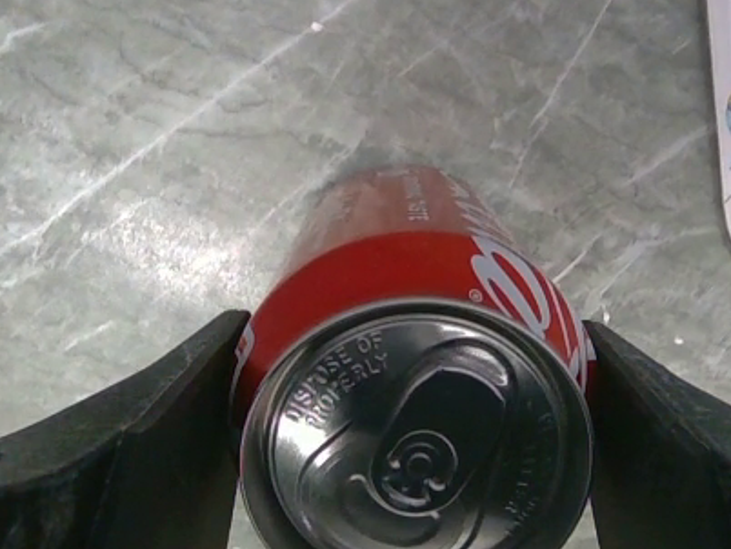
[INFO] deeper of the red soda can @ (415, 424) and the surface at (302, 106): the surface at (302, 106)
